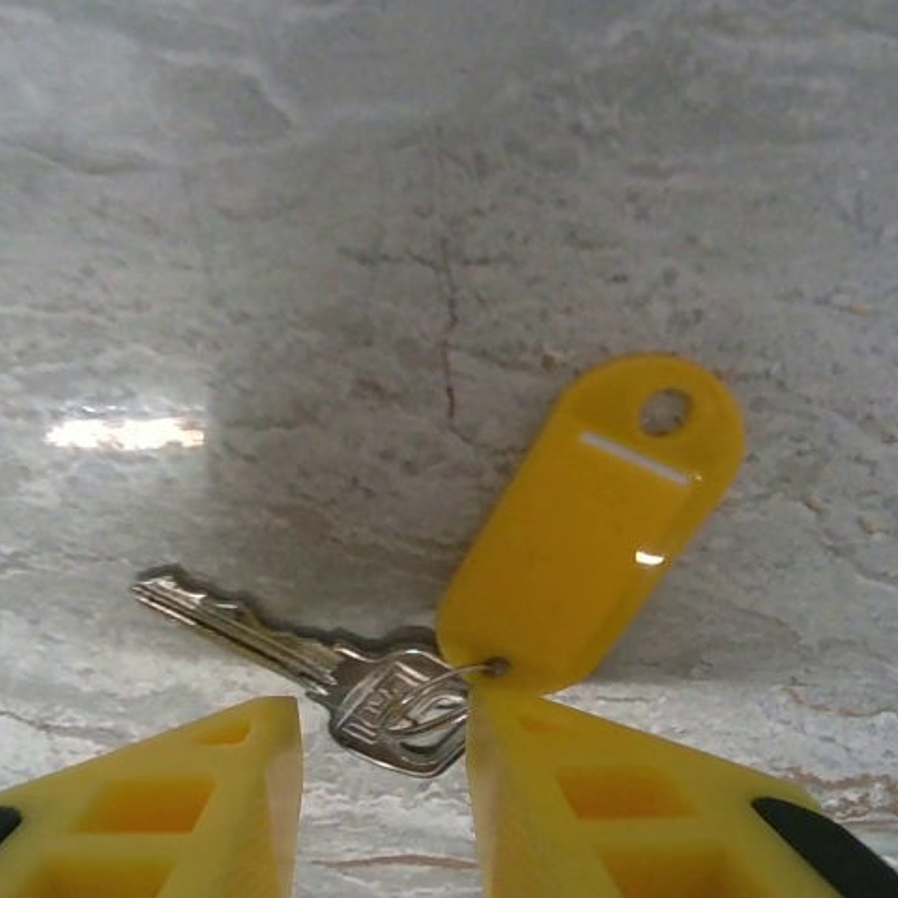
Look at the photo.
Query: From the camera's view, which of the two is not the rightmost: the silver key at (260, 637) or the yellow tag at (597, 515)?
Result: the silver key
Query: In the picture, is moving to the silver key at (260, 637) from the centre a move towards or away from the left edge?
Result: towards
